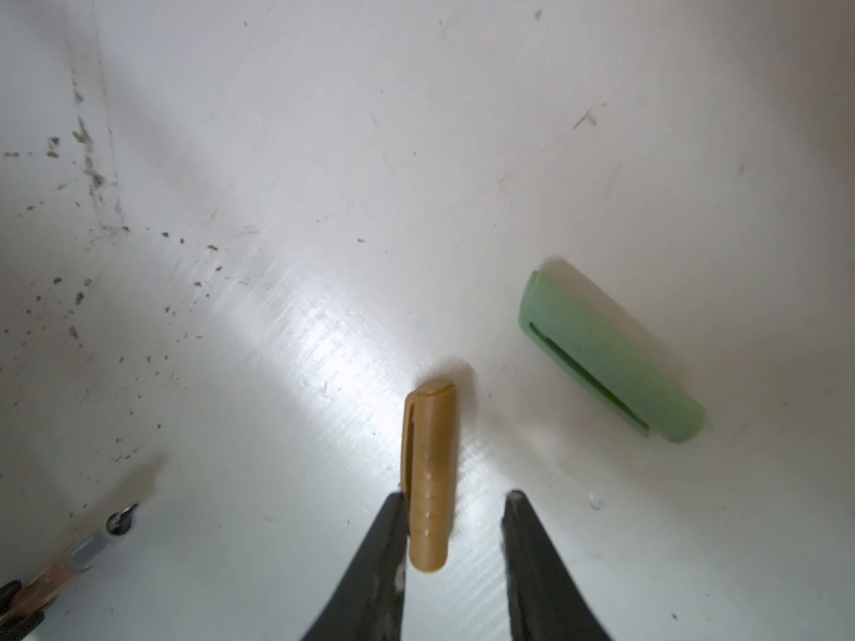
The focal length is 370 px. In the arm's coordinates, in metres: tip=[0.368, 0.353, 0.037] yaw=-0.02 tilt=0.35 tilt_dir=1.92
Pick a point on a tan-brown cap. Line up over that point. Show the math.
Tan-brown cap: at (428, 474)
Where the gripper would land: (460, 462)
Gap right in the picture ≈ -0.009 m
Gap up in the picture ≈ 0.000 m
Picture right, in the arm's axes = (cos(yaw), sin(yaw)) = (cos(-0.02), sin(-0.02)) = (1.000, -0.020)
Picture up, in the arm's axes = (-sin(yaw), cos(yaw)) = (0.020, 1.000)
Move = gap right × picture right + gap up × picture up = -0.009 × (1.000, -0.020) + 0.000 × (0.020, 1.000) = (-0.009, 0.000) m
Goal = tip + move = (0.368, 0.353) + (-0.009, 0.000) = (0.359, 0.353) m
Length of the move = √((-0.009)² + 0.000²) = 0.009 m
Lined up already (within 0.02 m)? 0.009 < 0.02, so yes
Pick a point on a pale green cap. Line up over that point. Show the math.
Pale green cap: at (609, 361)
Where the gripper would land: (460, 462)
Gap right in the picture ≈ 0.041 m
Gap up in the picture ≈ 0.036 m
Picture right, in the arm's axes = (cos(yaw), sin(yaw)) = (cos(-0.02), sin(-0.02)) = (1.000, -0.020)
Picture up, in the arm's axes = (-sin(yaw), cos(yaw)) = (0.020, 1.000)
Move = gap right × picture right + gap up × picture up = 0.041 × (1.000, -0.020) + 0.036 × (0.020, 1.000) = (0.042, 0.035) m
Goal = tip + move = (0.368, 0.353) + (0.042, 0.035) = (0.410, 0.388) m
Length of the move = √(0.042² + 0.035²) = 0.055 m
Lined up already (within 0.02 m)? 0.055 ≥ 0.02, so no
